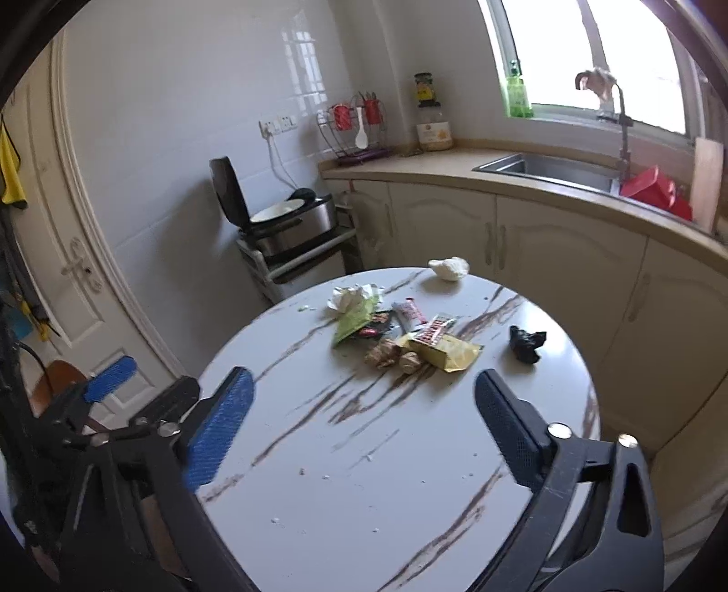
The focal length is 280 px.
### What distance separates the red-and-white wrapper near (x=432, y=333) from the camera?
37 cm

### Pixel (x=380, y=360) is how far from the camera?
35 cm

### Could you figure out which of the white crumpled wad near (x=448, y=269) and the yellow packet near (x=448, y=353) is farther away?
The white crumpled wad

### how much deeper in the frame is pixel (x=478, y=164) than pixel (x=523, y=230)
17 cm

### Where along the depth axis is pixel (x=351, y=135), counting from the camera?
120 cm

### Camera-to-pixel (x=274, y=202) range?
124 cm

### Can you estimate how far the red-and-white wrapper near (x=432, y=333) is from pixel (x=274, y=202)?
111 cm

